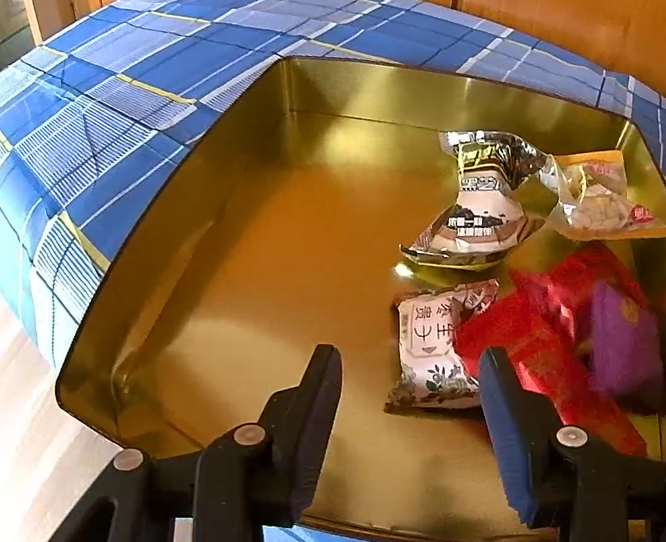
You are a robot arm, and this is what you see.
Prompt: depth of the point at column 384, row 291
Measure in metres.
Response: 0.219 metres

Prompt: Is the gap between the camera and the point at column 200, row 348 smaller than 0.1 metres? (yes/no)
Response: No

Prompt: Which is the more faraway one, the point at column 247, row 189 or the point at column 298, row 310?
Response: The point at column 247, row 189

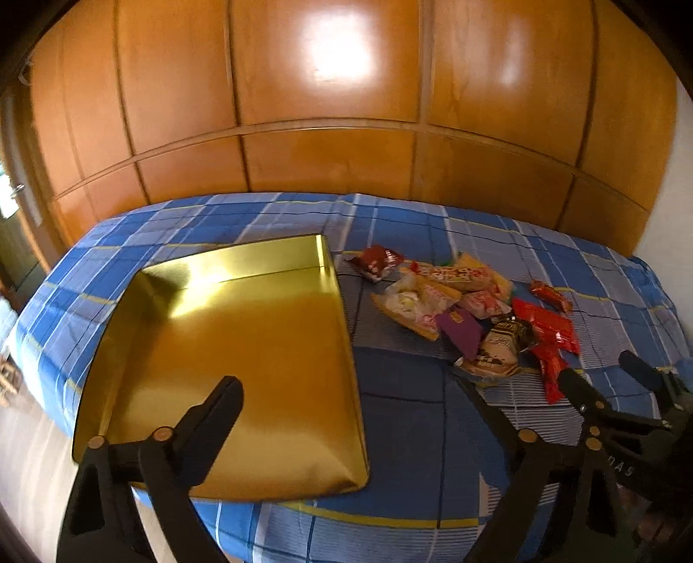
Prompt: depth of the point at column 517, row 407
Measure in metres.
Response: 0.207 metres

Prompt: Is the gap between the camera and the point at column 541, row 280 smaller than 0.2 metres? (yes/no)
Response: No

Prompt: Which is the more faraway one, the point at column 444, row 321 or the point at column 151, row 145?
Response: The point at column 151, row 145

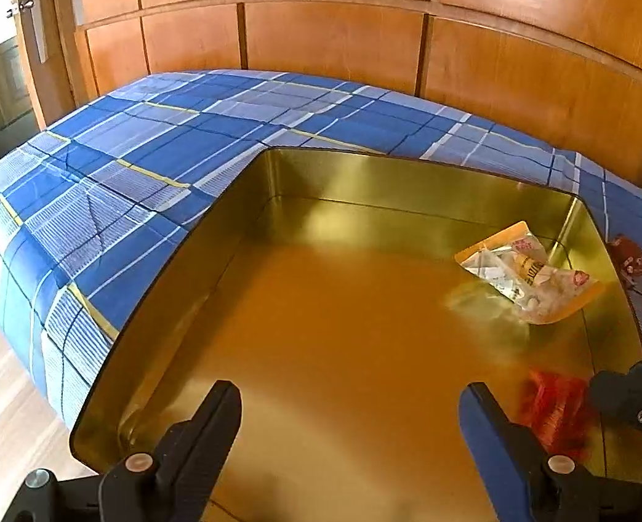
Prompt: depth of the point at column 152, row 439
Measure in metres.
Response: 0.179 metres

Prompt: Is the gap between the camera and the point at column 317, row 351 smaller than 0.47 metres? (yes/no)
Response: Yes

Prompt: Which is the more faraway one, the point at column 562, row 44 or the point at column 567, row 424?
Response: The point at column 562, row 44

